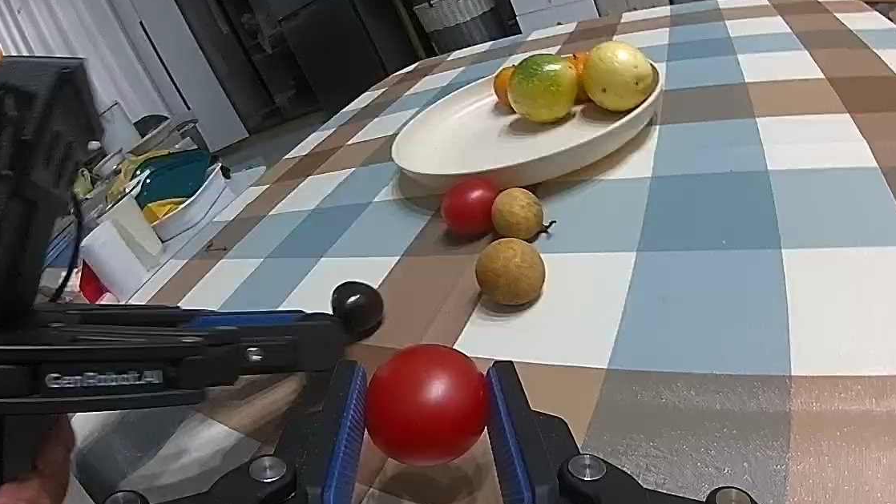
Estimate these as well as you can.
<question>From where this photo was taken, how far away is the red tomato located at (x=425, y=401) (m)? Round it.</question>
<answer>That's 0.10 m.</answer>
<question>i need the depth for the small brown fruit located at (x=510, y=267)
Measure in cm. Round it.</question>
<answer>I'd estimate 17 cm.</answer>
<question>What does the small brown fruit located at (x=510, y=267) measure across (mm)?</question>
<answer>Probably around 25 mm.</answer>
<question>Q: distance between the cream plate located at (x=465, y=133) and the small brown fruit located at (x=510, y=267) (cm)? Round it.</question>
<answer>~20 cm</answer>
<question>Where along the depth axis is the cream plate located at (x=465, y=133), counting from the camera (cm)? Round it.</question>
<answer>I'd say 35 cm.</answer>
